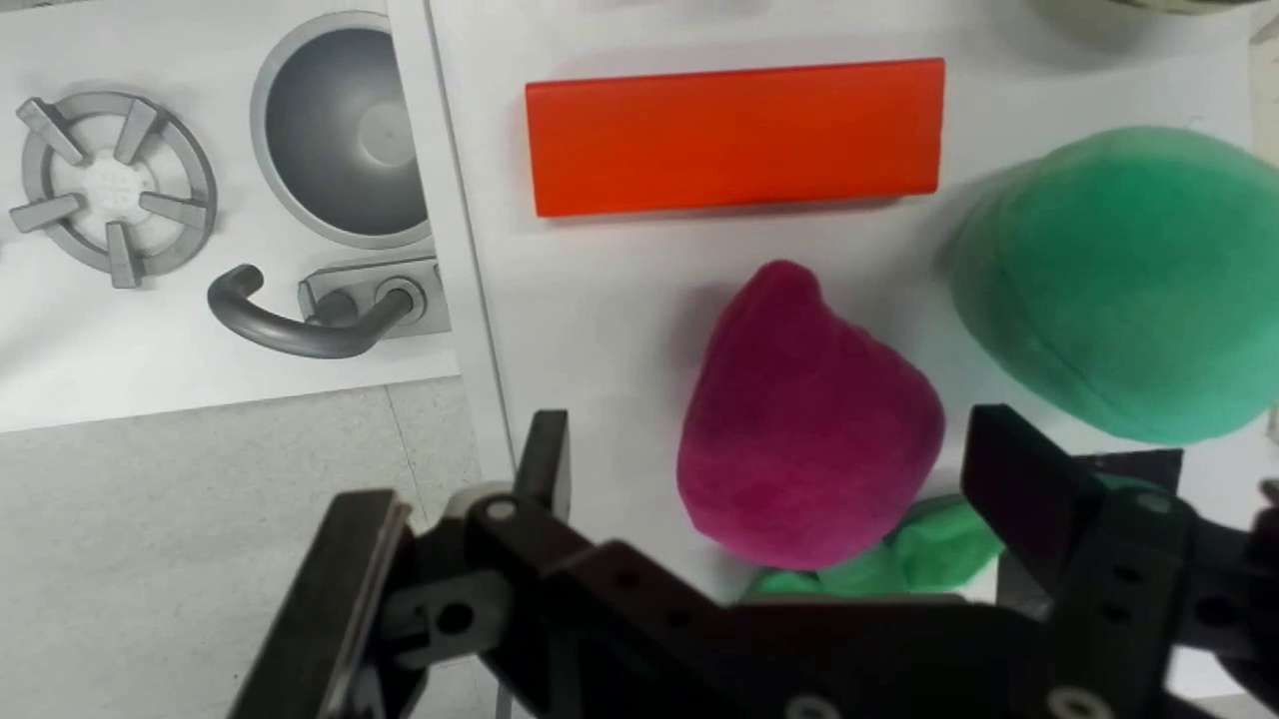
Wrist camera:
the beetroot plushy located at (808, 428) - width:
5.5 cm
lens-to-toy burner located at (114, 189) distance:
52.5 cm
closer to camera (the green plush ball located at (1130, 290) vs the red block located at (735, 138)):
the green plush ball
